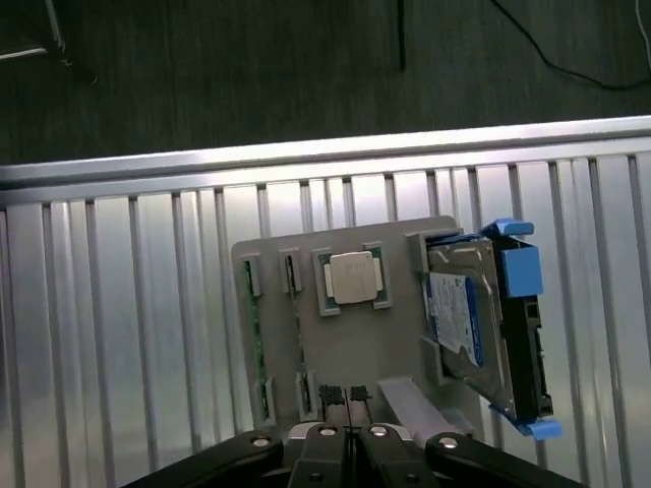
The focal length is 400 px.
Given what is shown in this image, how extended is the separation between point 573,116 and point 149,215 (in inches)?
54.79

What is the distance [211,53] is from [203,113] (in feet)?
0.636

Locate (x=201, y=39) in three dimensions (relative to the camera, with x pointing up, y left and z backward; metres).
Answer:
(0.652, 0.381, -1.234)

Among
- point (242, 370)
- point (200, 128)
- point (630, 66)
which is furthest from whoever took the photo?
point (630, 66)

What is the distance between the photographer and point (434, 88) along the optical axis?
49.74 inches

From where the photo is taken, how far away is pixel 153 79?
121.8 cm

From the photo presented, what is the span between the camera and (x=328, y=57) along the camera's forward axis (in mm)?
1251

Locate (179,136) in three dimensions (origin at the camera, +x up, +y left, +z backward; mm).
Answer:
(340, 440, -1208)

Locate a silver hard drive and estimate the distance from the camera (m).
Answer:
[464,315], 0.270 m

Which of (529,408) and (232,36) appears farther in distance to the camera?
(232,36)

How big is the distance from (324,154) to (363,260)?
10.8 centimetres

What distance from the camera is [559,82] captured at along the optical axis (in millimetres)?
1289

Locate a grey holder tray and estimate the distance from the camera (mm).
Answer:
[346,346], 361 mm

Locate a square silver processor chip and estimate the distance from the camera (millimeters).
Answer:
[354, 276], 351 millimeters

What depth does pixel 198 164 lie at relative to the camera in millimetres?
372

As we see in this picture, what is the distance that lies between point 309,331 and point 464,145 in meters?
0.229

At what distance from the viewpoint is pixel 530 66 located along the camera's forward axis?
128.7cm

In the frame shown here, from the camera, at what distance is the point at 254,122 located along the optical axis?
1.223m

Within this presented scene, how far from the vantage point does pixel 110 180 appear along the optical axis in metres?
0.370

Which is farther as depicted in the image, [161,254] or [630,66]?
[630,66]
